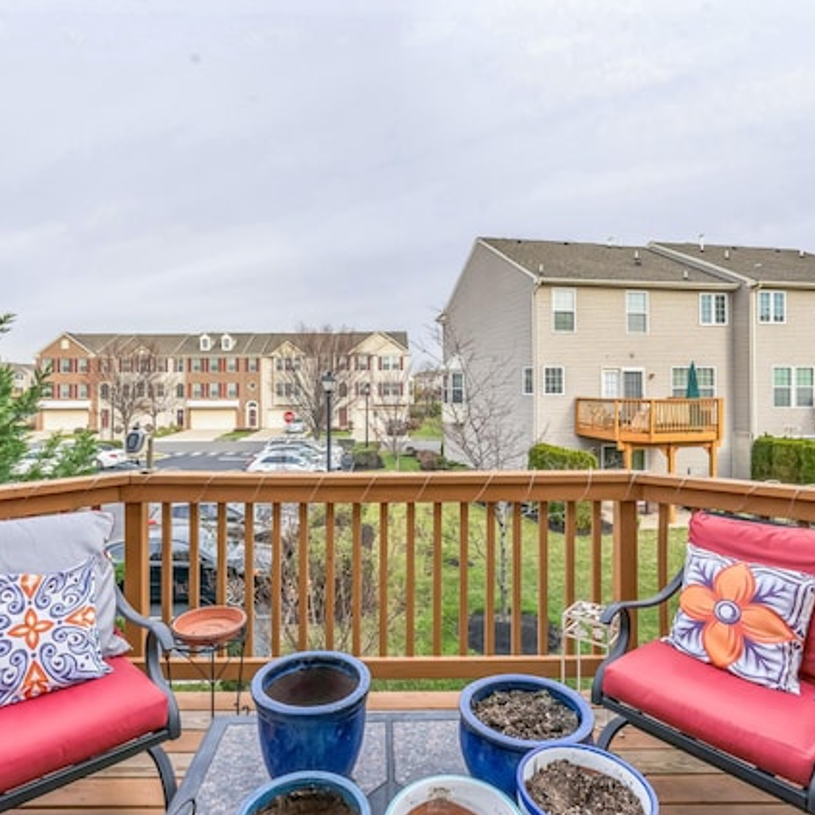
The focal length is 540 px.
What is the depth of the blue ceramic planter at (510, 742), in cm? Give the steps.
Edge pixels: (459, 730), (592, 730)
Actual span ≈ 25.5 cm
Apparent span = 592 − 459 = 133 px
Distance from the camera = focal length × actual span / apparent span = 540 × 25.5 / 133 = 103.5 cm
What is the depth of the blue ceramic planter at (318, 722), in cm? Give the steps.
Edge pixels: (310, 651), (310, 770)
Actual span ≈ 23.7 cm
Apparent span = 770 − 651 = 119 px
Distance from the camera = focal length × actual span / apparent span = 540 × 23.7 / 119 = 107.5 cm
